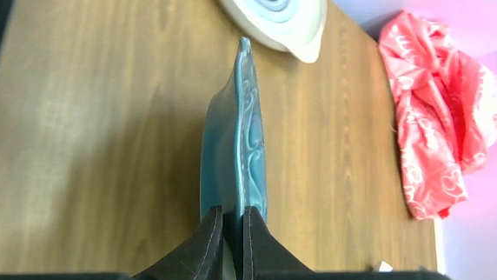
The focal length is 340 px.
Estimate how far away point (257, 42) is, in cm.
36.9
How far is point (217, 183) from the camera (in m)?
0.147
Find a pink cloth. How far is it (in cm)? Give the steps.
Pixel: (452, 105)
Edge pixels: (434, 22), (465, 199)
Apparent size = √((465 - 434)² + (199 - 22)²) = 180 px
Physical size ≈ 30.2 cm
Depth = focal length · physical size / apparent size = 340 · 30.2 / 180 = 57.0 cm
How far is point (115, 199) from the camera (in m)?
0.239
